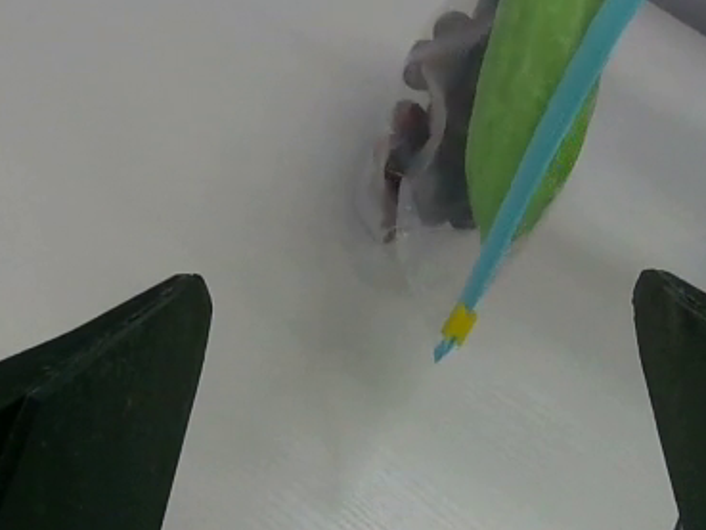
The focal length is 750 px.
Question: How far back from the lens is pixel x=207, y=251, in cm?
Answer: Pixel x=207, y=251 sits about 41.0 centimetres away.

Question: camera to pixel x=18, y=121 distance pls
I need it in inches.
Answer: I'd say 16.7 inches.

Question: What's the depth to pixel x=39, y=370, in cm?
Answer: Around 9.9 centimetres.

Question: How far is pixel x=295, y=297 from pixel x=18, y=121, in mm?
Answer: Close to 185 millimetres.

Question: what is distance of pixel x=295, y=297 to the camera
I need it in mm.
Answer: Approximately 408 millimetres.

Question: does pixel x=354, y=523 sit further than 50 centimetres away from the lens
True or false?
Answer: False

